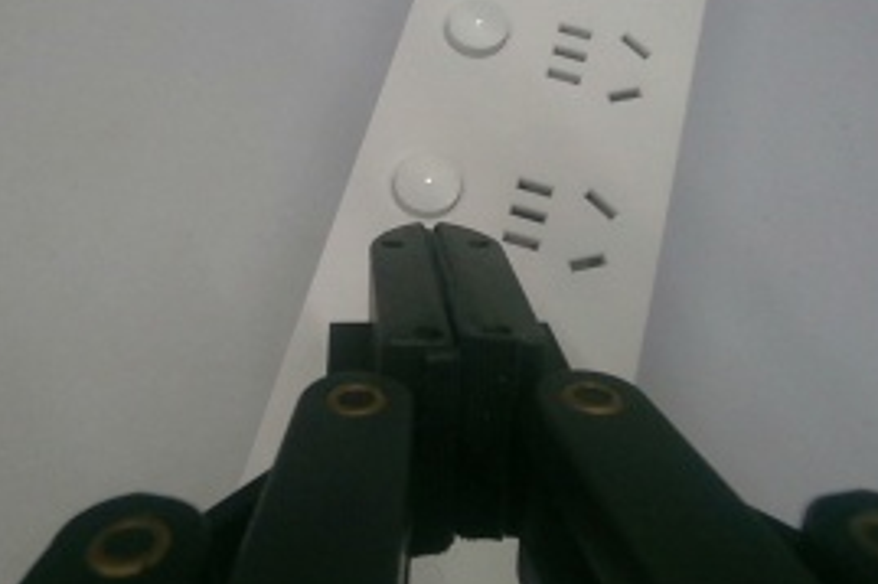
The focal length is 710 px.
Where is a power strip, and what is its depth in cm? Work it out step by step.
Position in the image: (527, 119)
Opposite edges: (371, 129), (661, 230)
Span in pixels = sqrt((661 - 371)^2 + (230 - 129)^2) = 307 px
Physical span: about 6.5 cm
Distance = focal length * physical span / span in pixels = 710 * 6.5 / 307 = 15.0 cm
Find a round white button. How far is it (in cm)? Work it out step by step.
Position in the image: (425, 181)
Opposite edges: (395, 170), (456, 201)
Span in pixels = sqrt((456 - 395)^2 + (201 - 170)^2) = 68 px
Physical span: about 1.5 cm
Distance = focal length * physical span / span in pixels = 710 * 1.5 / 68 = 15.7 cm
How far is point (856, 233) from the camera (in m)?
0.182
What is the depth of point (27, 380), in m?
0.169
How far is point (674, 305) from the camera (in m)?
0.176
